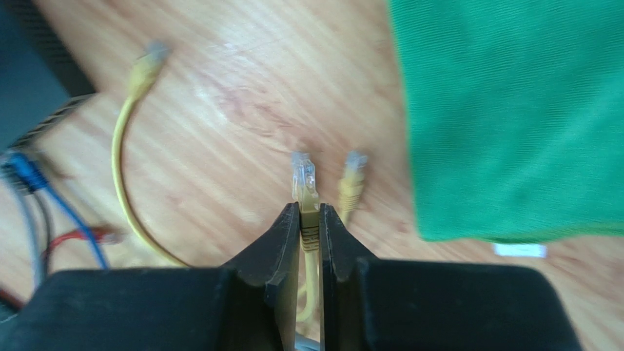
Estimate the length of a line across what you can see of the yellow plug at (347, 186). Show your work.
Real size ≈ 1.7 cm
Edges: (339, 184), (362, 191)
Apparent size = sqrt((362 - 339)^2 + (191 - 184)^2) = 24 px
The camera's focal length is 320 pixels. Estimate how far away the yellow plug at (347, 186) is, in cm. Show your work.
Depth = focal length * real size / apparent size = 320 * 1.7 / 24 = 22.7 cm
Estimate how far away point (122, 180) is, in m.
0.268
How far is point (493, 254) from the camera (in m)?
0.220
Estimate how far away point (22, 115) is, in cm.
23.0
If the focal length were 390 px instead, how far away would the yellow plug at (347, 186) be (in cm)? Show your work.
Depth = focal length * real size / apparent size = 390 * 1.7 / 24 = 27.6 cm
